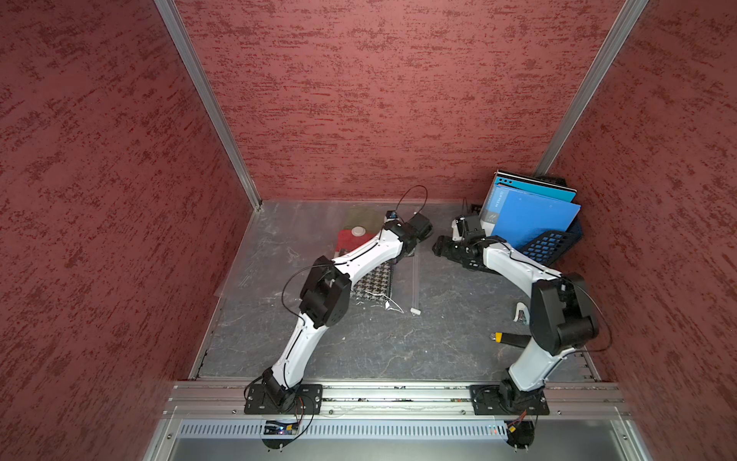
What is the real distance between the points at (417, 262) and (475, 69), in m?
0.650
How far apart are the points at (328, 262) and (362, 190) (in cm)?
68.9
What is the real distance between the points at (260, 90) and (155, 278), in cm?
62.3
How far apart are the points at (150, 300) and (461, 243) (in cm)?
82.2
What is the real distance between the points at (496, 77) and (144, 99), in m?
0.956
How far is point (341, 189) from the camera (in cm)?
121.7
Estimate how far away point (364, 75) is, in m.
0.845
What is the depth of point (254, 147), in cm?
106.1
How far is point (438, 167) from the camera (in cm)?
111.2
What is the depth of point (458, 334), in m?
0.877
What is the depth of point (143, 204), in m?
0.666
